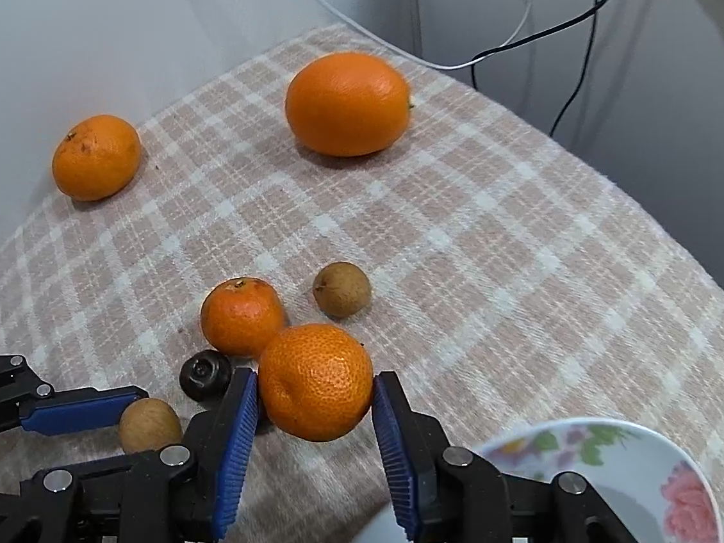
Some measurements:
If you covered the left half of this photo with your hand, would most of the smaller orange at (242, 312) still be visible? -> No
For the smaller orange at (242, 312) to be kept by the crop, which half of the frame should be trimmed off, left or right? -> Right
